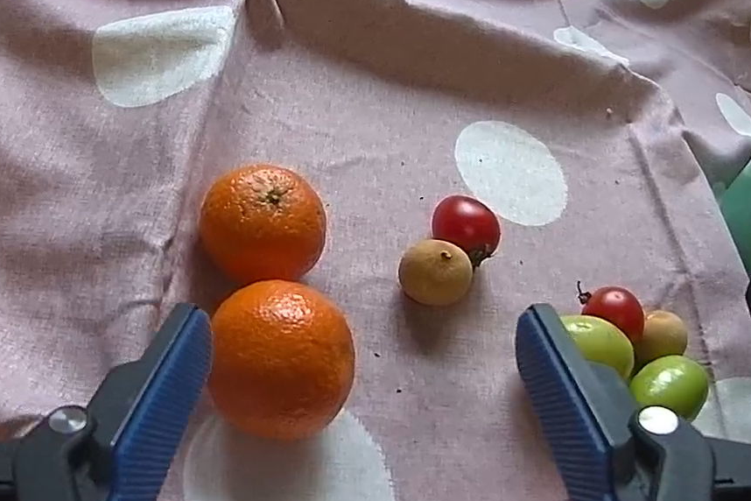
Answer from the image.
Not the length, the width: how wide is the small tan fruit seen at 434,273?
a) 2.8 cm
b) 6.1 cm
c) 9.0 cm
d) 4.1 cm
a)
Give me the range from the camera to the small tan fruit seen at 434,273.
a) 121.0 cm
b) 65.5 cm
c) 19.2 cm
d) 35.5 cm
c)
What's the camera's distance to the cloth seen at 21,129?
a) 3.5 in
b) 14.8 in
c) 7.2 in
c)
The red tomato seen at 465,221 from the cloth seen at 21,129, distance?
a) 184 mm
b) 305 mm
a)
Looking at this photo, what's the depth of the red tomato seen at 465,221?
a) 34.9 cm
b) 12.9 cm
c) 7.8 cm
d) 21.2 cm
d)
